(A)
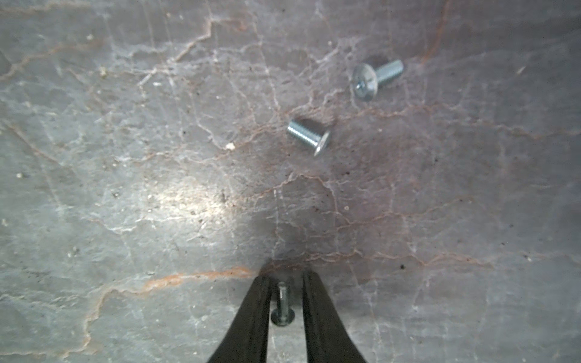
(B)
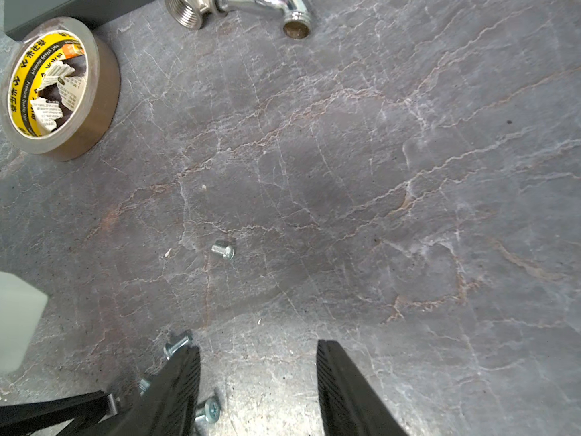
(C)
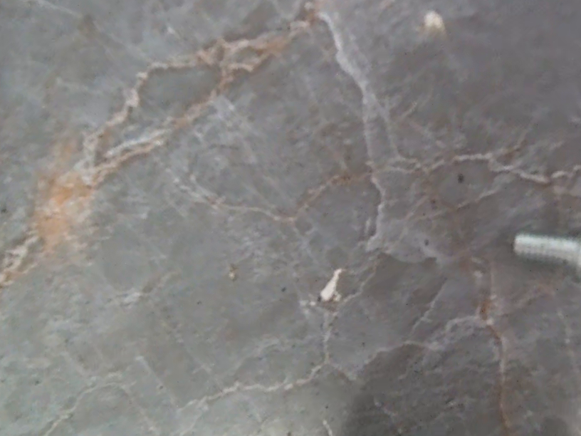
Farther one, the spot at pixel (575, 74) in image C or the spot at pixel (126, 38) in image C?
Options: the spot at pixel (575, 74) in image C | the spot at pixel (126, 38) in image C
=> the spot at pixel (126, 38) in image C
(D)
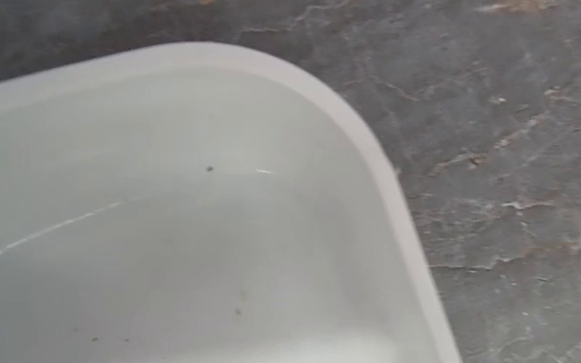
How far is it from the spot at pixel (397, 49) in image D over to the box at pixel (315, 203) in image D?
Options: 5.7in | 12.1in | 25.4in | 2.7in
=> 2.7in
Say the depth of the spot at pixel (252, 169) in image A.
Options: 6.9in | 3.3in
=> 3.3in
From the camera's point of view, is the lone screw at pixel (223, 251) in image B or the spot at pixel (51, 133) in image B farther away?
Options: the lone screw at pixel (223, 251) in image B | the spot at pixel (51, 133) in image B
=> the spot at pixel (51, 133) in image B
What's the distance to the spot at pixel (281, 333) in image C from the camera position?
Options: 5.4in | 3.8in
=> 3.8in
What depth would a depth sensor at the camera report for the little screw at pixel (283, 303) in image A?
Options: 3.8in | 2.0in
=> 3.8in
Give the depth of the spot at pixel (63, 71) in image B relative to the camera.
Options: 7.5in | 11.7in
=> 7.5in
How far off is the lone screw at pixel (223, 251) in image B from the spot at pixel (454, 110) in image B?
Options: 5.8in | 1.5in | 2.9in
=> 5.8in
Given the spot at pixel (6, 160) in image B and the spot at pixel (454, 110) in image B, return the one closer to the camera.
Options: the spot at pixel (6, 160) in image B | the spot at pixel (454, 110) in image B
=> the spot at pixel (454, 110) in image B
